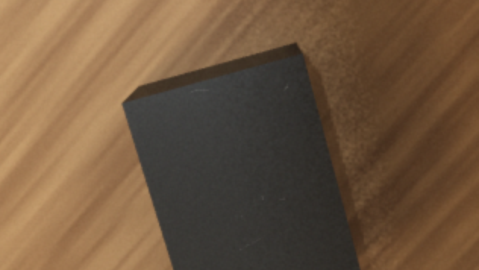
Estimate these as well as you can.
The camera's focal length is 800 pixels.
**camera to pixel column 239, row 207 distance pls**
20.0cm.

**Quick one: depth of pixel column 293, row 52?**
20.0cm.

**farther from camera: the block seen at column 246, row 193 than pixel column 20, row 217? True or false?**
False.

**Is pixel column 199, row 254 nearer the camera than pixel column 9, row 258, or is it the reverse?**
Pixel column 199, row 254.

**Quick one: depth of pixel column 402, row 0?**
21.9cm.

